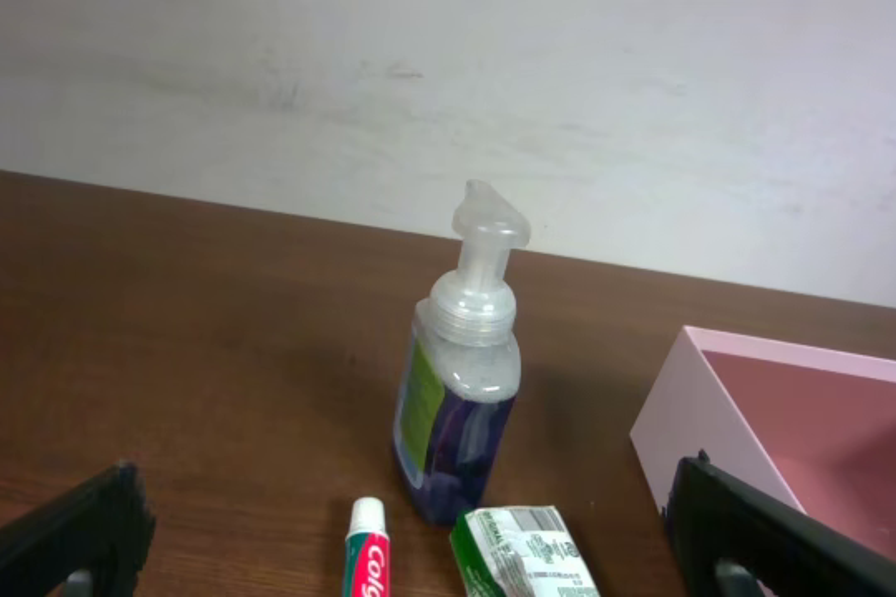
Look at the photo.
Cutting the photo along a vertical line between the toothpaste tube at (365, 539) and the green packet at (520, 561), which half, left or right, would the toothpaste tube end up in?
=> left
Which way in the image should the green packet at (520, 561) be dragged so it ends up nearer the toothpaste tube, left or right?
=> left
